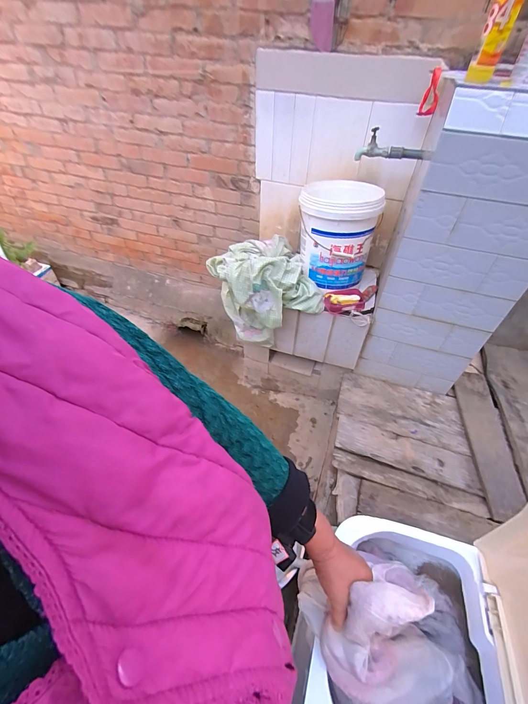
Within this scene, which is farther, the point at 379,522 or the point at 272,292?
the point at 272,292

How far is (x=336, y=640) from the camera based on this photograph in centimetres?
43.0

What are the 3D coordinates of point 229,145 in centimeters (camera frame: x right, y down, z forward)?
(-14.5, -87.6, 130.8)

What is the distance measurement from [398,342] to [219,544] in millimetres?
1232

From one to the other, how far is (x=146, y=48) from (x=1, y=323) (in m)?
1.58

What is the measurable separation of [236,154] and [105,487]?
150.2 cm

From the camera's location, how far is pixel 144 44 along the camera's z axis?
117.0cm

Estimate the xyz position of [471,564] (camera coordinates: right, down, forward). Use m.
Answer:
(0.362, 0.371, 0.537)

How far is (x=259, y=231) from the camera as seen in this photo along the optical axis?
1.55 metres

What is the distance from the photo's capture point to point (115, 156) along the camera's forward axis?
5.112 feet

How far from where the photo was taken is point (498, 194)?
0.82 metres

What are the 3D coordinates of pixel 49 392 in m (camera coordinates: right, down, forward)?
(-0.097, 0.019, 0.140)

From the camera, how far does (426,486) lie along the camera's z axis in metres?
1.07

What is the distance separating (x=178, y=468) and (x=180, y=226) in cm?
175.9

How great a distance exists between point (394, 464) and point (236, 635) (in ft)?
3.64

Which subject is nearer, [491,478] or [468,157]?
[468,157]

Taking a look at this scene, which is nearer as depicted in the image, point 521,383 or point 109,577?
point 109,577

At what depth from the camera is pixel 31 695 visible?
0.340 feet

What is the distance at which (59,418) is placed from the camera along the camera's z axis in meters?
0.13

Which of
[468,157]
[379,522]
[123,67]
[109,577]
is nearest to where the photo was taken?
[109,577]

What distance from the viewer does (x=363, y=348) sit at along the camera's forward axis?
1.33 m

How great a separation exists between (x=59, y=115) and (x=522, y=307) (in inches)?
96.49

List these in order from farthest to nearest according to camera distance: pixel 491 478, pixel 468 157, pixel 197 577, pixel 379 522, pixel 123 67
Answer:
pixel 123 67
pixel 491 478
pixel 468 157
pixel 379 522
pixel 197 577
